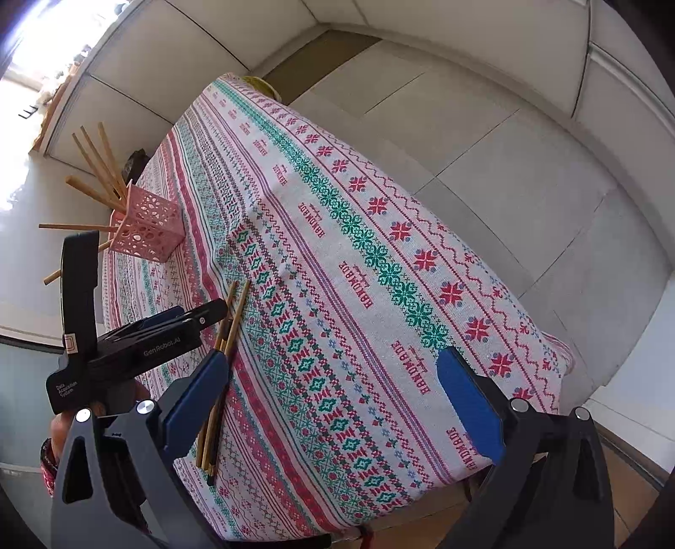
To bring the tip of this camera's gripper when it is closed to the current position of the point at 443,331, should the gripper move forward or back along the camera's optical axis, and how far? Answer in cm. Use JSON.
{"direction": "forward", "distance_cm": 2.1}

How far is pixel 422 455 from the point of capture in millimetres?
136

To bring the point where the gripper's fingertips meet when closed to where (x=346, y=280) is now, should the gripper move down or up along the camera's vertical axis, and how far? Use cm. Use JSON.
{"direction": "up", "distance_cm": 3.6}

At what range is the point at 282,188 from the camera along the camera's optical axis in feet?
0.765

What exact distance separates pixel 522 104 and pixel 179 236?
79.4 cm

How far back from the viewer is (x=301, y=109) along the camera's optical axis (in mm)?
733

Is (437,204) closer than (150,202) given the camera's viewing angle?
No

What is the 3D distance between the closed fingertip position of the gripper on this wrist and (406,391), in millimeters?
64

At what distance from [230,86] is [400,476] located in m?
0.611

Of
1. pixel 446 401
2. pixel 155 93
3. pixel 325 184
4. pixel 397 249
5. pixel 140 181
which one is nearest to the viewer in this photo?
pixel 446 401

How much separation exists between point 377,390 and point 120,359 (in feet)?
0.557

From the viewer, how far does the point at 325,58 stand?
75.1 centimetres

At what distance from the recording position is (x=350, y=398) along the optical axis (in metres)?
0.170

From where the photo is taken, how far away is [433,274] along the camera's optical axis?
6.27 inches

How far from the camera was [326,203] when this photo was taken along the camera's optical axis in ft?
0.693

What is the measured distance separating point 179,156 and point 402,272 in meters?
0.467

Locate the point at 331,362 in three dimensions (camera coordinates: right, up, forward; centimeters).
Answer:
(0.0, -6.1, 18.3)

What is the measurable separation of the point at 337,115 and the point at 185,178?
0.502m

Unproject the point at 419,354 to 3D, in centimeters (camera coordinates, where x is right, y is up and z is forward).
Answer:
(5.6, -4.7, 15.5)

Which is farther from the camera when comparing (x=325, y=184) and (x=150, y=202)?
(x=150, y=202)

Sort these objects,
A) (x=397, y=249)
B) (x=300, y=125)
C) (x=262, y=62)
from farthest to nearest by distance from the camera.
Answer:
(x=262, y=62), (x=300, y=125), (x=397, y=249)

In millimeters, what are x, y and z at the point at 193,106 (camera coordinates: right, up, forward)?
(-317, 394, 431)

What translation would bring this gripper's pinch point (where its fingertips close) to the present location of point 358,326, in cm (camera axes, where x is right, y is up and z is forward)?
(1.8, 0.4, 5.0)

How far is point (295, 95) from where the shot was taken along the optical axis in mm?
767

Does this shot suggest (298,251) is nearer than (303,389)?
No

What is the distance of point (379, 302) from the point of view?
0.175 m

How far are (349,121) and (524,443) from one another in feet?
2.485
